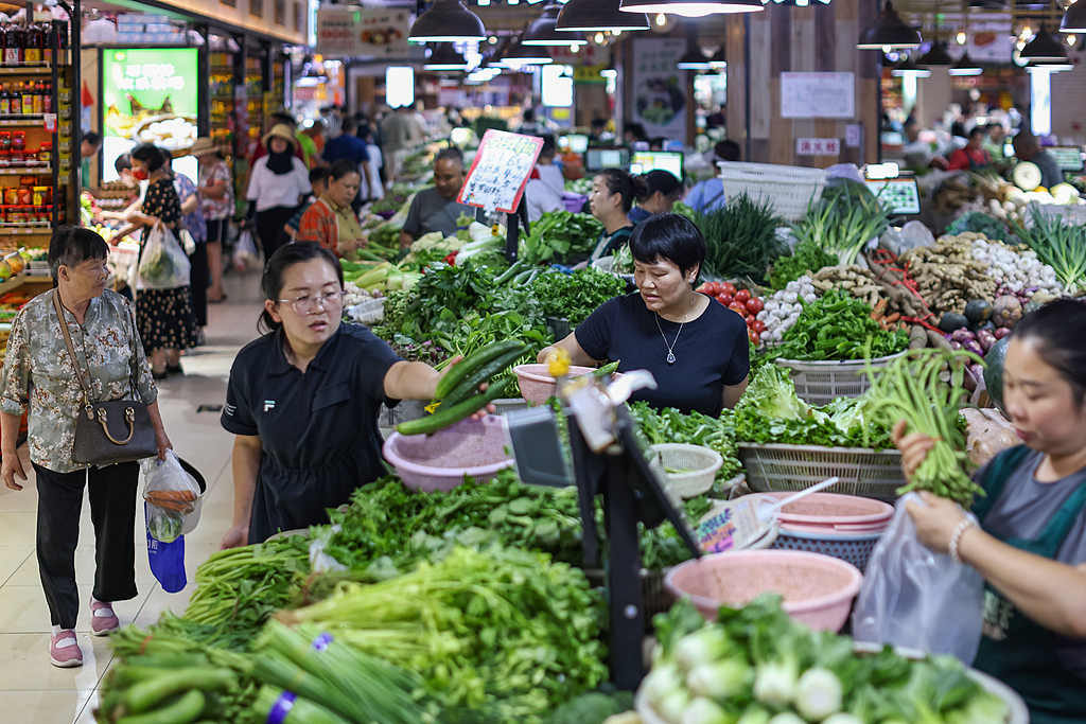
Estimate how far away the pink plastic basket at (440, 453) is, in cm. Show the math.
Edge pixels: (382, 451), (507, 426)
True span ≈ 32.4 cm
Apparent span = √((507 - 382)² + (451 - 426)²) = 127 px
Focal length ≈ 1040 px
Depth = focal length × true span / apparent span = 1040 × 32.4 / 127 = 265.3 cm
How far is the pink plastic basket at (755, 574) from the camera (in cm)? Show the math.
Edge pixels: (666, 575), (858, 594)
True span ≈ 37.3 cm
Apparent span = √((858 - 666)² + (594 - 575)²) = 193 px
Depth = focal length × true span / apparent span = 1040 × 37.3 / 193 = 201.0 cm
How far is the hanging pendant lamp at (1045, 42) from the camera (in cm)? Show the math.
Edge pixels: (1035, 35), (1067, 60)
True span ≈ 33.4 cm
Apparent span = √((1067 - 1035)² + (60 - 35)²) = 41 px
Depth = focal length × true span / apparent span = 1040 × 33.4 / 41 = 847.2 cm
